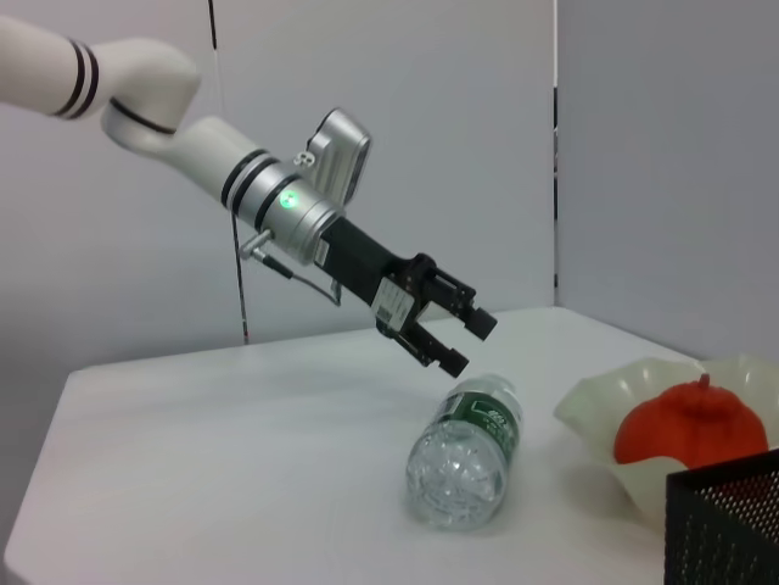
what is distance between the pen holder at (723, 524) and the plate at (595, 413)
0.249 meters
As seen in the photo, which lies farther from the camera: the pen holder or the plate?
the plate
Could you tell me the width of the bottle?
0.059 meters
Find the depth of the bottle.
0.430 meters
